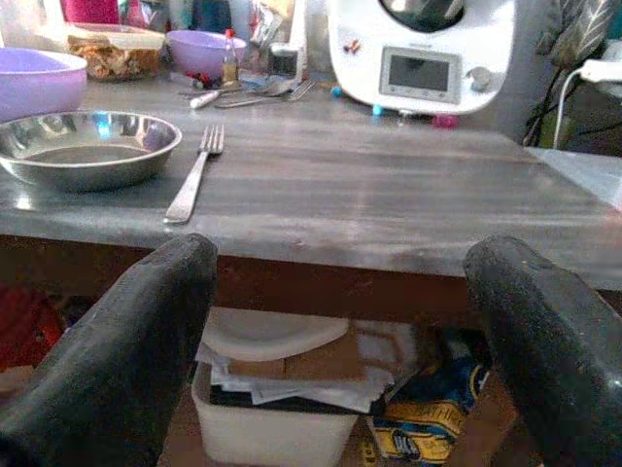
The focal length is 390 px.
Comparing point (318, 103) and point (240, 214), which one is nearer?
point (240, 214)

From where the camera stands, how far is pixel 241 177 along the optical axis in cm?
33.8

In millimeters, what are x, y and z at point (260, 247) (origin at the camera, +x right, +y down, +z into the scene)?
(-32, 13, 263)

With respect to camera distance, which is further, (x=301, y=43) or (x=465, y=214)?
(x=301, y=43)

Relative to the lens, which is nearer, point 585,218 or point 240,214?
point 240,214

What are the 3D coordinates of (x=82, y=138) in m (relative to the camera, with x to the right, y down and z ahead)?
(-0.201, -0.080, 0.345)

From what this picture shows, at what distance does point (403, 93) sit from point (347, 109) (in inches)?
3.57

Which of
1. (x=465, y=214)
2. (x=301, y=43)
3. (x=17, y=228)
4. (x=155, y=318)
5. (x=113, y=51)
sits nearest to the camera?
(x=155, y=318)

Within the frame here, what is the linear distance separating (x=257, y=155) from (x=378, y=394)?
521 mm

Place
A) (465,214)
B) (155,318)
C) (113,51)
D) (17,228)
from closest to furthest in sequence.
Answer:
1. (155,318)
2. (17,228)
3. (465,214)
4. (113,51)

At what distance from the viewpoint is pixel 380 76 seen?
605 mm

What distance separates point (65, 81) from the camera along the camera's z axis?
342 millimetres

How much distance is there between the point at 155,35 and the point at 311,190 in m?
0.465

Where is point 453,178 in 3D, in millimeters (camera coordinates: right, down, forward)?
(146, -51, 396)

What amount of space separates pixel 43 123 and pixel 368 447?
872 mm

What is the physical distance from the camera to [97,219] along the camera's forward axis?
0.259m

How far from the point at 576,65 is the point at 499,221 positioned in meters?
0.565

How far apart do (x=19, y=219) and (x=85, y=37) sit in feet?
1.379

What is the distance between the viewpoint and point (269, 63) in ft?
2.459

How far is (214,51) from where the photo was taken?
0.651 meters

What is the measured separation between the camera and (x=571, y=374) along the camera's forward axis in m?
0.061

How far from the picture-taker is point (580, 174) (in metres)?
0.474

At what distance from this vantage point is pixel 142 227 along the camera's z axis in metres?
0.259
